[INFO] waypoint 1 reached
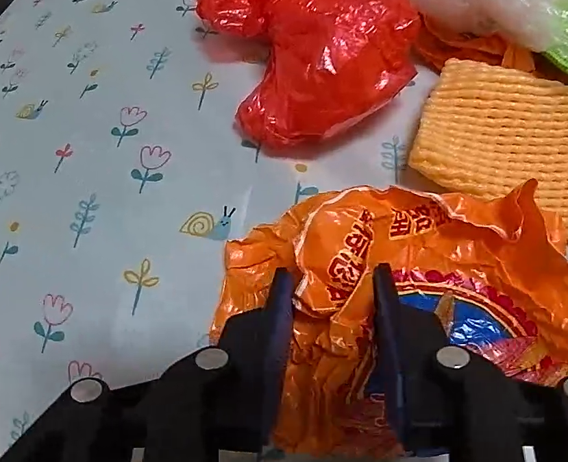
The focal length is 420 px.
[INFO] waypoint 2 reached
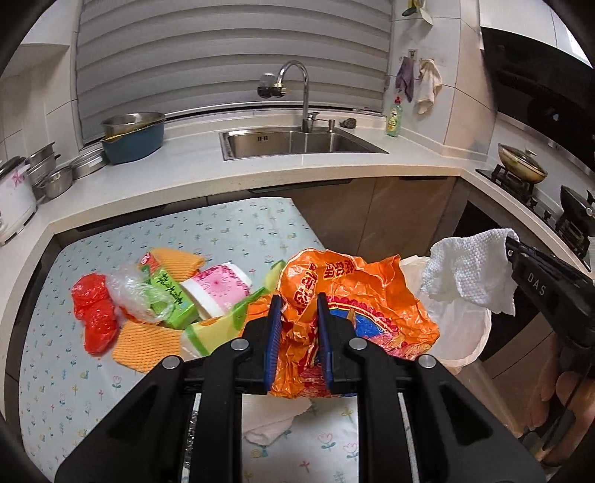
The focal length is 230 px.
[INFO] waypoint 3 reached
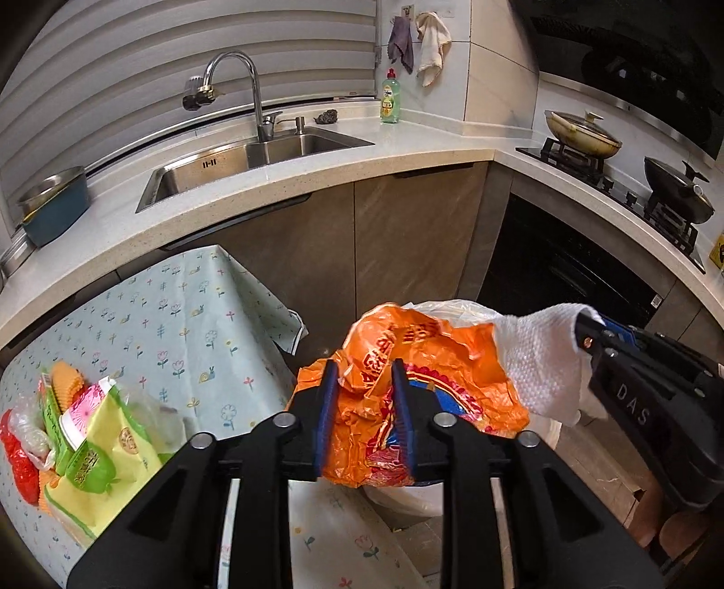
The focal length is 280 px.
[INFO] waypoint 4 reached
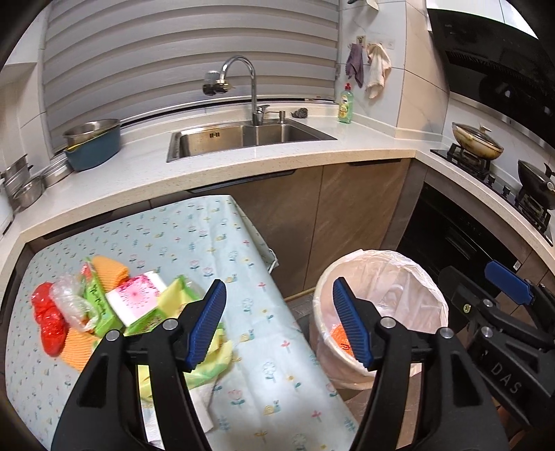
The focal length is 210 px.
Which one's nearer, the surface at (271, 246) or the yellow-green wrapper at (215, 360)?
the yellow-green wrapper at (215, 360)
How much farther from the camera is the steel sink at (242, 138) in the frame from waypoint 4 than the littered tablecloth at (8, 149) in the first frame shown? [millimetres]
751 millimetres
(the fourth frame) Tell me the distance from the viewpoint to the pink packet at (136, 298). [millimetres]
around 227 millimetres
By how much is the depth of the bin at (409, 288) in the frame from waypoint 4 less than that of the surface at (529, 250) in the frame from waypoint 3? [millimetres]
423 millimetres
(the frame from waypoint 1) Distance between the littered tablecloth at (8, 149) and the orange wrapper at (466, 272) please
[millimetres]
around 221 millimetres
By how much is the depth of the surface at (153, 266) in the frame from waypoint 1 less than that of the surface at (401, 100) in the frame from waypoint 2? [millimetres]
846 millimetres
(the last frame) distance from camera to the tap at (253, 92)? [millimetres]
around 798 millimetres
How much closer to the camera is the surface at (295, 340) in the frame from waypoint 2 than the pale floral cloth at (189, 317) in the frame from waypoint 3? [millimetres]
192 millimetres
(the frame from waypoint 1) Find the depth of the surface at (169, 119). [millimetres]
around 188 millimetres
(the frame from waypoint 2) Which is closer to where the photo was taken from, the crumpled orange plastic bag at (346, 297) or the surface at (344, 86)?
the crumpled orange plastic bag at (346, 297)
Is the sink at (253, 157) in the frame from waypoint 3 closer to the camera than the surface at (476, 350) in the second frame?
no
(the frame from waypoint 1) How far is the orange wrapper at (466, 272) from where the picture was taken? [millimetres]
around 115 millimetres
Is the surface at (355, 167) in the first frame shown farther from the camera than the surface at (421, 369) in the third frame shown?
yes
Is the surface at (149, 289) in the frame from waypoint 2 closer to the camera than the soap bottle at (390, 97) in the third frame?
yes
